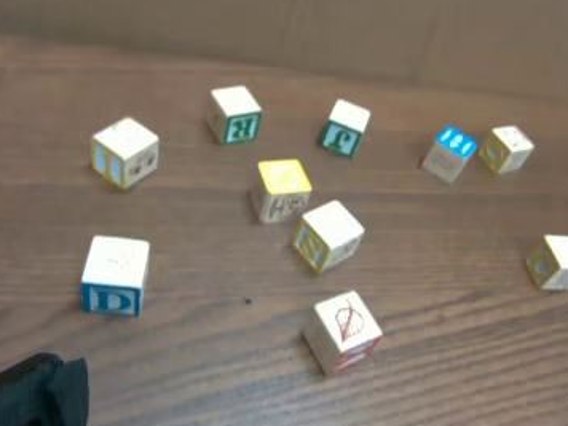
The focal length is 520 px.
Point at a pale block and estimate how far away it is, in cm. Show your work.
Pixel: (342, 331)
Opposite edges: (310, 348), (370, 314)
Size in the image = √((370 − 310)² + (348 − 314)²) = 69 px
Real size ≈ 3.9 cm
Depth = focal length × real size / size in the image = 520 × 3.9 / 69 = 29.4 cm
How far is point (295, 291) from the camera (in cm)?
32.7
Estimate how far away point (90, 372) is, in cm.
26.0
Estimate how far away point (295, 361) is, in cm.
29.4
